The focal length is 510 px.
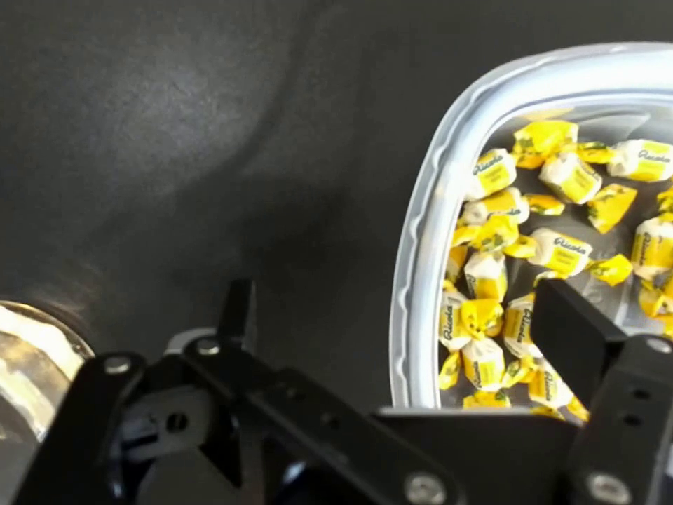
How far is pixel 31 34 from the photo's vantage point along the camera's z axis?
0.619 feet

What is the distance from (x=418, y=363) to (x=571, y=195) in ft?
0.323

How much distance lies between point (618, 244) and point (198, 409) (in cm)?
19.6

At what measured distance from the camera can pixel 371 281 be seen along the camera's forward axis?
222 millimetres

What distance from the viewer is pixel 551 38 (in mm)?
220

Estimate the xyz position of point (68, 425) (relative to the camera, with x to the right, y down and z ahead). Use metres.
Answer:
(-0.047, 0.030, 0.087)

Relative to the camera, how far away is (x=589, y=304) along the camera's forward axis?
0.471ft

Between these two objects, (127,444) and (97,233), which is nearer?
(127,444)

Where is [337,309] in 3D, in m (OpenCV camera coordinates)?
(0.000, 0.025, 0.222)

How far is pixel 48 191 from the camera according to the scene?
0.197 meters

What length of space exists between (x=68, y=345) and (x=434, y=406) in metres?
0.143

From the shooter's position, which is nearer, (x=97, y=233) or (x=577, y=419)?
(x=97, y=233)

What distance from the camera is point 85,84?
0.194 meters

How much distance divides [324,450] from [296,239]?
0.142m

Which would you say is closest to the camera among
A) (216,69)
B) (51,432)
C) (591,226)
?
(51,432)

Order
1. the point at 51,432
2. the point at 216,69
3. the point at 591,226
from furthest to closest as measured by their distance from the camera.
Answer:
the point at 591,226 → the point at 216,69 → the point at 51,432

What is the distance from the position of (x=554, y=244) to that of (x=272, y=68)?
133mm

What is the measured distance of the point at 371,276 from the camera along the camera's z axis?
0.222 metres

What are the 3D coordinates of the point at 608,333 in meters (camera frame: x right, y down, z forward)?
(0.067, 0.020, 0.132)

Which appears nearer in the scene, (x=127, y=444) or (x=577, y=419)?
(x=127, y=444)

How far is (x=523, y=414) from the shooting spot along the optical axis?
0.099 metres

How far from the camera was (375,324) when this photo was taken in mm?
225

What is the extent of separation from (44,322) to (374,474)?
177mm
